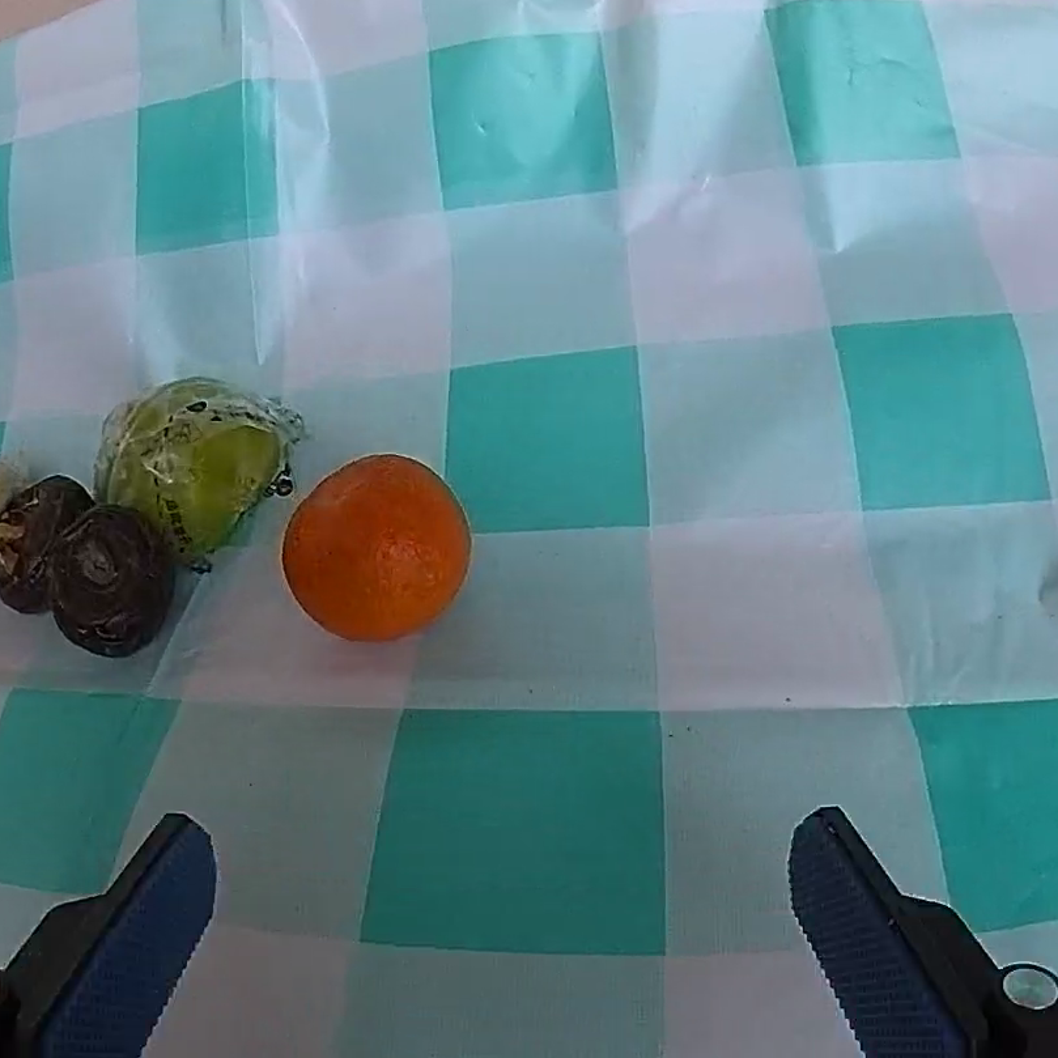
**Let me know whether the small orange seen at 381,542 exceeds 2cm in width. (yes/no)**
Yes

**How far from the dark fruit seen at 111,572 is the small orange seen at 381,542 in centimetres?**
7.9cm

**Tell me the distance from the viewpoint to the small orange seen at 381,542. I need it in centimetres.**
17.7cm

